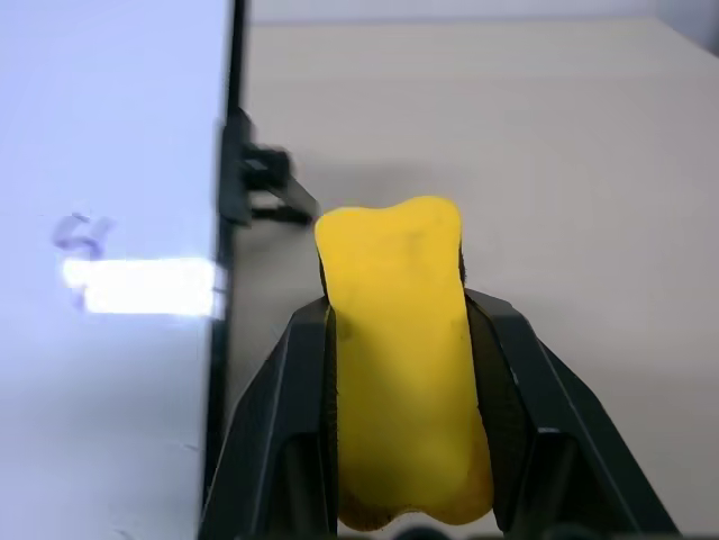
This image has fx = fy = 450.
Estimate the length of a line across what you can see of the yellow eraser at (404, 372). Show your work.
True size ≈ 6.4 cm
Edge pixels: (389, 207), (417, 511)
Apparent size = √((417 - 389)² + (511 - 207)²) = 305 px
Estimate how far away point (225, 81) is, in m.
0.14
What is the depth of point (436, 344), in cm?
8.5
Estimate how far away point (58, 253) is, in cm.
12.7
